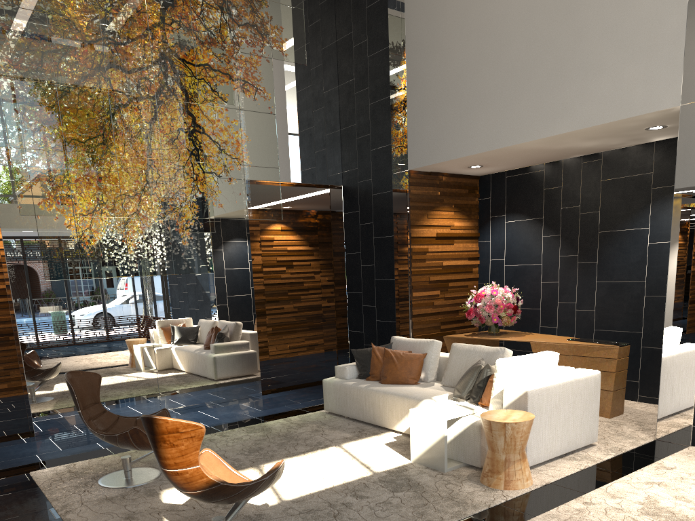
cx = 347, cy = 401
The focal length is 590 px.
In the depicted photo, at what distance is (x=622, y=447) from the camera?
5.12m

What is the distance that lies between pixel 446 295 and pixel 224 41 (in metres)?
3.93

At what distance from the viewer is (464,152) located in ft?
21.3

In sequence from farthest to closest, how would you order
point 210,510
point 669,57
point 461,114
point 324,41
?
point 324,41 → point 461,114 → point 669,57 → point 210,510

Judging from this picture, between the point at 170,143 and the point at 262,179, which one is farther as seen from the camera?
the point at 262,179

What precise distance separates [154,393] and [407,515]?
4.32m

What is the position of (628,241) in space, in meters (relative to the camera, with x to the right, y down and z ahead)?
(3.12, -1.78, 6.50)

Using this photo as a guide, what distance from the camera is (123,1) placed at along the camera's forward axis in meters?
5.45

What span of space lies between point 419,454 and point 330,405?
2.02 meters

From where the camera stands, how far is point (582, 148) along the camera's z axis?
631 centimetres

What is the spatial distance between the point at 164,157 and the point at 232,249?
5.54 feet

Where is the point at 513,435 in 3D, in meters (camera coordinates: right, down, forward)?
(1.19, 0.25, 4.19)

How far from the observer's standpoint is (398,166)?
24.1 feet

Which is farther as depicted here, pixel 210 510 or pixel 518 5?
pixel 518 5

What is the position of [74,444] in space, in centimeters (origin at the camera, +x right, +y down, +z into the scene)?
(-281, 44, 603)

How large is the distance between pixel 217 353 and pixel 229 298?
0.73m

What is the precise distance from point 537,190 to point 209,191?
4.00 m

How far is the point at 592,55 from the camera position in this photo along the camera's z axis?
17.1 ft

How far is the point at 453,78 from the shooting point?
645 centimetres

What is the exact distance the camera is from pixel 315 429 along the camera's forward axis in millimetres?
6152

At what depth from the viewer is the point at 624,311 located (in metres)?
6.66

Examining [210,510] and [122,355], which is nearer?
[210,510]

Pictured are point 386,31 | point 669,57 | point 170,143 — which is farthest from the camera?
point 386,31
